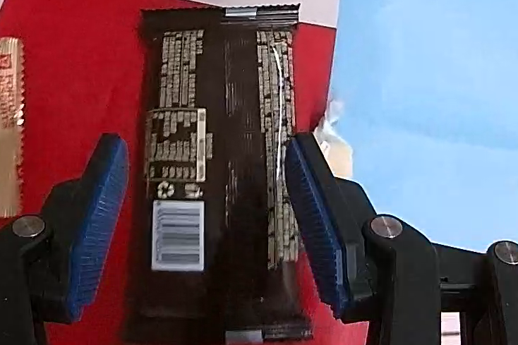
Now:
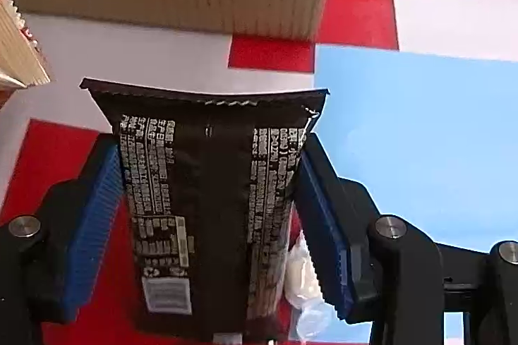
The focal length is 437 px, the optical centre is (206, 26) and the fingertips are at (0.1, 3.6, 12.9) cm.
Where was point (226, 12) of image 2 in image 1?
out of view
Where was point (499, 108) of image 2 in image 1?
out of view
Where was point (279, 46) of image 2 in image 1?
out of view
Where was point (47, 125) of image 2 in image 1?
out of view
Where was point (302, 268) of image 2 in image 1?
[329, 155]
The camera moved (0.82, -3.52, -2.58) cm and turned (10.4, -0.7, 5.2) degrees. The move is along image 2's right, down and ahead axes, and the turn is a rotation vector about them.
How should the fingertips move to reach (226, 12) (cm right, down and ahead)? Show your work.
Match in image 1: out of view, so can't triangulate
Depth: about 22.8 cm
Right of the camera = (x - centre x) * depth / focal length = (226 - 206) * 22.8 / 437 = 1.0 cm
Down from the camera = (y - centre y) * depth / focal length = (12 - 26) * 22.8 / 437 = -0.7 cm
Offset = (right, down, depth) - fingertips = (1.0, -0.7, 22.8) - (0.1, 3.6, 12.9) = (0.9, -4.3, 9.9) cm
Between the fingers? no
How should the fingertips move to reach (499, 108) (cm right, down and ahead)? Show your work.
Match in image 1: out of view, so can't triangulate
Depth: about 20.1 cm
Right of the camera: about 16.4 cm
Down from the camera: about 4.6 cm
Offset = (right, down, depth) - fingertips = (16.4, 4.6, 20.1) - (0.1, 3.6, 12.9) = (16.3, 1.0, 7.2) cm
Between the fingers? no
